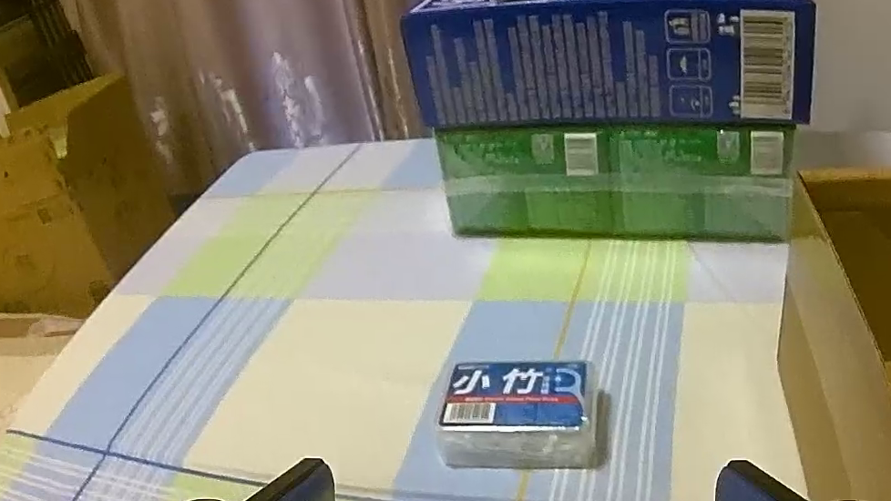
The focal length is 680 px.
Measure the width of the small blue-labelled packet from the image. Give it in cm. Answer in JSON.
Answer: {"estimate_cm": 8.1}
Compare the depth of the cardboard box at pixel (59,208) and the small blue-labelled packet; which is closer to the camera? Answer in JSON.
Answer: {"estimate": "small blue-labelled packet"}
